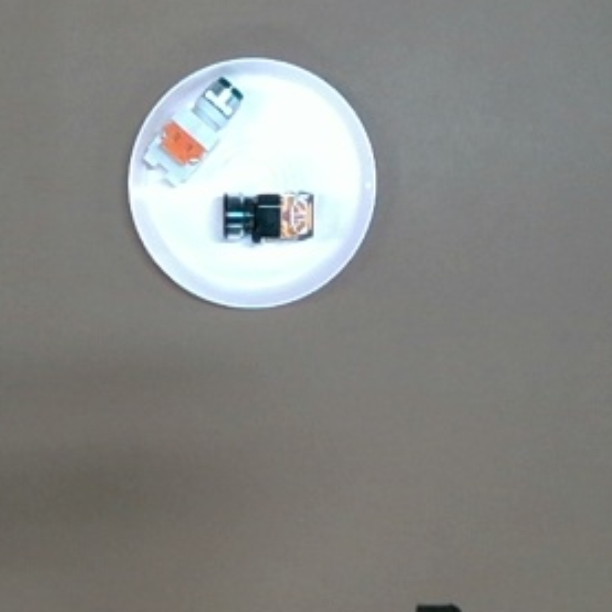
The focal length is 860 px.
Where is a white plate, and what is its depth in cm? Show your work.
Location: (294, 138)
Opposite edges: (251, 58), (251, 306)
Apparent span = 306 - 58 = 248 px
Actual span ≈ 18.4 cm
Depth = focal length × actual span / apparent span = 860 × 18.4 / 248 = 63.8 cm
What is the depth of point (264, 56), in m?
0.642
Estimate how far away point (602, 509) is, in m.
0.674
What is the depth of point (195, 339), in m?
0.665
